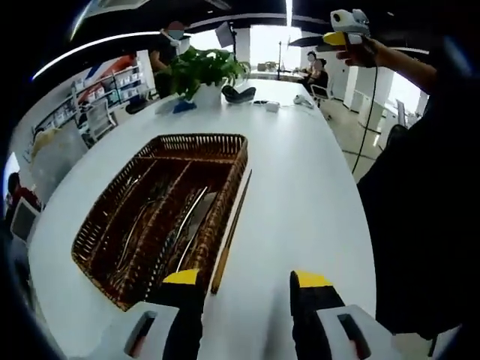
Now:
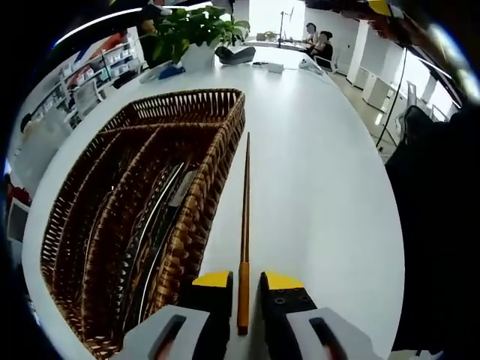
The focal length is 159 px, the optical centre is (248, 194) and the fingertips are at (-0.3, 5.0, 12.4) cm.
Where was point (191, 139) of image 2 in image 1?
[211, 169]
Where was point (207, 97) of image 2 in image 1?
[220, 139]
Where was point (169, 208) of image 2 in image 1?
[197, 215]
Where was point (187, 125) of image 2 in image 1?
[211, 161]
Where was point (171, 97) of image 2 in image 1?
[193, 136]
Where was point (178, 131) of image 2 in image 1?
[204, 164]
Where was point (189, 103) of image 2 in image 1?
[207, 142]
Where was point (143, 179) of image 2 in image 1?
[178, 195]
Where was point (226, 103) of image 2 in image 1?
[234, 145]
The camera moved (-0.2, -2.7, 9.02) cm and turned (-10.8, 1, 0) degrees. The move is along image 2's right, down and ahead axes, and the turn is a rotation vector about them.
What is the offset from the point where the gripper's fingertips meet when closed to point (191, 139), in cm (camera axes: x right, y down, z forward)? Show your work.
Match in image 1: (211, 169)
Lens distortion: too large to triangulate
Depth ≈ 16.0 cm
Right of the camera ≈ -6.4 cm
Down from the camera ≈ -6.1 cm
Offset = (right, down, depth) − fingertips = (-6.4, -6.1, 16.0) − (-0.3, 5.0, 12.4) = (-6.1, -11.1, 3.6) cm
Is that point where the fingertips would close? no
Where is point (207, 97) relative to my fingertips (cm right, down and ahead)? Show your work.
Match in image 1: (220, 139)
Lens distortion: too large to triangulate
Depth ≈ 20.8 cm
Right of the camera ≈ -6.5 cm
Down from the camera ≈ -15.0 cm
Offset = (right, down, depth) − fingertips = (-6.5, -15.0, 20.8) − (-0.3, 5.0, 12.4) = (-6.2, -20.0, 8.4) cm
Is that point where the fingertips would close? no
